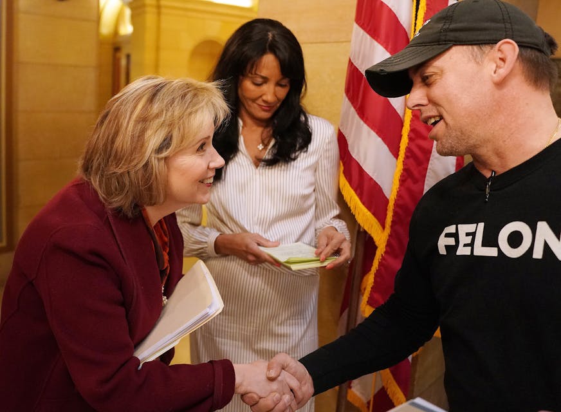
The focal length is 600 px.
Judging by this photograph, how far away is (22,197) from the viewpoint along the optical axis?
654 centimetres

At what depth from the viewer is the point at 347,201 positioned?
9.29 feet

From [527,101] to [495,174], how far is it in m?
0.20

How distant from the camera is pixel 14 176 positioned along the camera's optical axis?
6.43 m

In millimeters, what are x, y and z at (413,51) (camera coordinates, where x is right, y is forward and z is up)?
(345, 1573, 402)

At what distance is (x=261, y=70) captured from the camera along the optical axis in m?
2.52

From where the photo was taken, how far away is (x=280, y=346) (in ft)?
8.44

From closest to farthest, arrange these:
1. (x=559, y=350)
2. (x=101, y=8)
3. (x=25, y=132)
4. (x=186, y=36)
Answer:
(x=559, y=350), (x=25, y=132), (x=186, y=36), (x=101, y=8)

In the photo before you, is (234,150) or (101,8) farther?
(101,8)

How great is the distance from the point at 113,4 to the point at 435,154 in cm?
1167

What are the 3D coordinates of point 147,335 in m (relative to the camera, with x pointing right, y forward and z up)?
(-0.36, 1.65, -0.35)

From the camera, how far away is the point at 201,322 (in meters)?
1.54

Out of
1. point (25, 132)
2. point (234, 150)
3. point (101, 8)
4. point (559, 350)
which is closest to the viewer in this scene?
point (559, 350)

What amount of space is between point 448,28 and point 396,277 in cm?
79

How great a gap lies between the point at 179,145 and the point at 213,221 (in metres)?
1.06

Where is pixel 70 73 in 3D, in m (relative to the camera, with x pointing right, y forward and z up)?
(-2.32, 6.68, 1.46)

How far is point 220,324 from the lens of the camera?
2.59m

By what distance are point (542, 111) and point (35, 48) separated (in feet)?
19.7

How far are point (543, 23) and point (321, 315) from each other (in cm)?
202

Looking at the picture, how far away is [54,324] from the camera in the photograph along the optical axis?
142 centimetres

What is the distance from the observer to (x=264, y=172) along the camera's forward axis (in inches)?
101

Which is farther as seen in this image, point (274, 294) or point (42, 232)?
point (274, 294)
